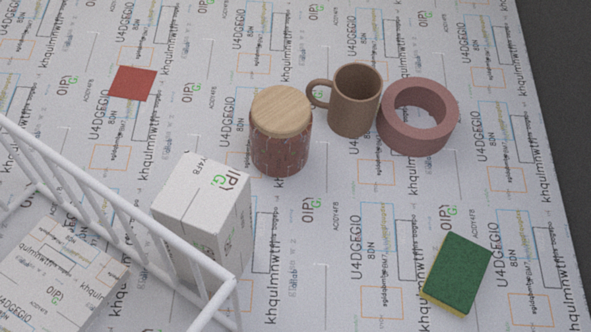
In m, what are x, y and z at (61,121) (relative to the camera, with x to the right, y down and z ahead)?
(-0.344, -0.066, 0.802)

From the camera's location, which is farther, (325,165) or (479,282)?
(325,165)

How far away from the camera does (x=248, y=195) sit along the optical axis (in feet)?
1.87

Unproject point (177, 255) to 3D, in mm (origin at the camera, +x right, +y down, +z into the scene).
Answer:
(-132, 101, 611)

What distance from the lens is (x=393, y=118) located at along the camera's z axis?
2.537ft

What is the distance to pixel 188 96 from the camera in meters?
0.84

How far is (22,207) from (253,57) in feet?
1.34

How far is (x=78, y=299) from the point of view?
2.125ft

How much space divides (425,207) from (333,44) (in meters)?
0.32

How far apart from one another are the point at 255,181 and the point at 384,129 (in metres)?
0.20

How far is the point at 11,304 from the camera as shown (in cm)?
64.1

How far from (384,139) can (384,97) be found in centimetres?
6.1

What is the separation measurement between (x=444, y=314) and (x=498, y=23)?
53.6 cm

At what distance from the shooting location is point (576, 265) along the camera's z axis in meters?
0.72

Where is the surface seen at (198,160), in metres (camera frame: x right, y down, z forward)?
(-0.097, -0.006, 0.545)

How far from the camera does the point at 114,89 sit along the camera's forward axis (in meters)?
0.83

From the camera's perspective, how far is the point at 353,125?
78.1 centimetres

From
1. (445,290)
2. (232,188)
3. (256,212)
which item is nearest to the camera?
(232,188)

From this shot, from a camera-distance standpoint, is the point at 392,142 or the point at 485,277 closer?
the point at 485,277

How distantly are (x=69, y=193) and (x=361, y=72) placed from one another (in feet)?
1.38

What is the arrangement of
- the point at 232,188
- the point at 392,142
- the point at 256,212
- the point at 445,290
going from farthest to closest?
the point at 392,142, the point at 256,212, the point at 445,290, the point at 232,188

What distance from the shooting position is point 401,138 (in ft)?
2.52
